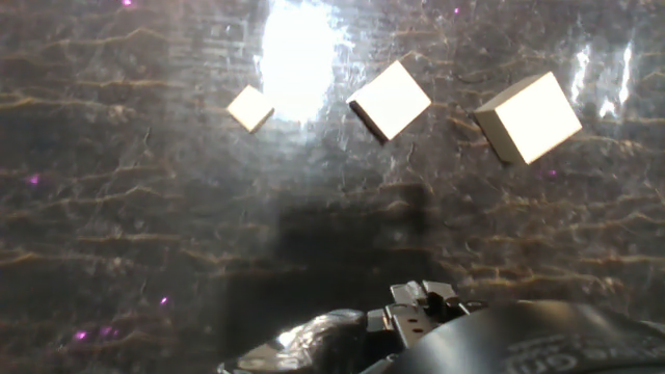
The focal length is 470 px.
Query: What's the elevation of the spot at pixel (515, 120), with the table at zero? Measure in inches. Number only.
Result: 2.3
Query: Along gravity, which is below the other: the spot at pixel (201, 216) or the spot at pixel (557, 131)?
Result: spot at pixel (201, 216)
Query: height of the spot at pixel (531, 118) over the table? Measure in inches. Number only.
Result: 2.3
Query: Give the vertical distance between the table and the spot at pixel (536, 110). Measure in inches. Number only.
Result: 2.3
